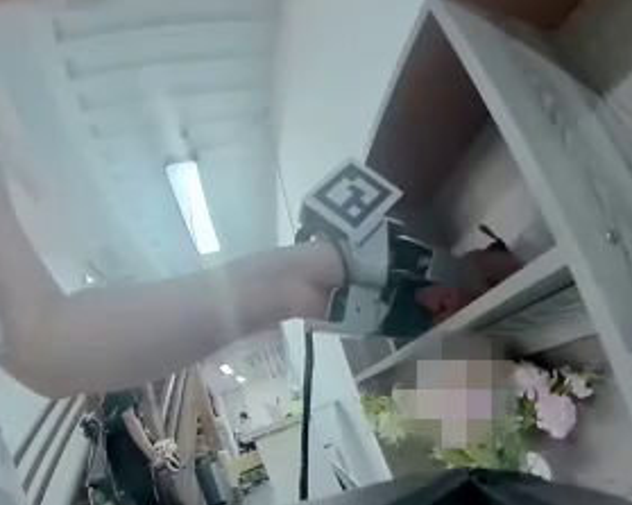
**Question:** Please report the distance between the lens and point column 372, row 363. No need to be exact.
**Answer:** The estimated depth of point column 372, row 363 from the camera is 70 centimetres.

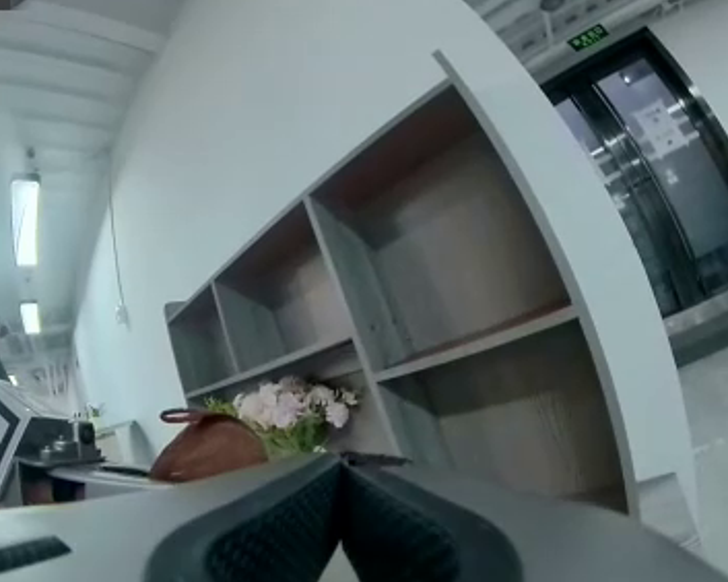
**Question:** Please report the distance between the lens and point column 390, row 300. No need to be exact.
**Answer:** The estimated depth of point column 390, row 300 from the camera is 51 centimetres.

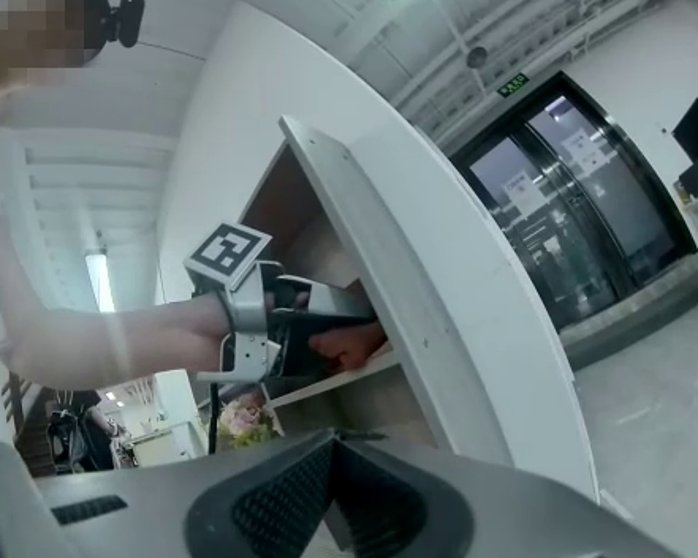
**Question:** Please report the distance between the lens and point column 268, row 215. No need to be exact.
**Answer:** The estimated depth of point column 268, row 215 from the camera is 38 centimetres.

